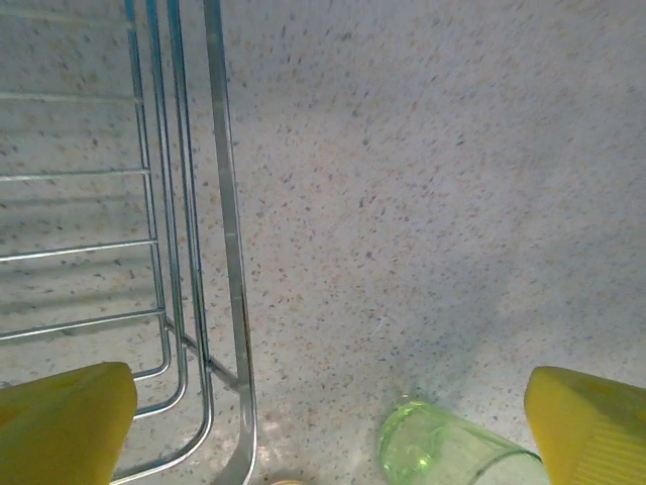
Question: The green cup at (429,447) left of the gripper?
Answer: no

Question: What forward distance along the approach axis separates the fingertips from the dish rack at (137,20), in millimetres?
Answer: 141

Question: Please say if the dish rack at (137,20) is on the left or right of the tool.
Answer: left

Question: how far forward must the claw go to be level with the green cup at (429,447)
[millimetres]
Answer: 76

Question: In the wrist cam, what up/down offset separates the end effector's pointing axis from the green cup at (429,447), in millimetres? Positive means down.
Answer: 129

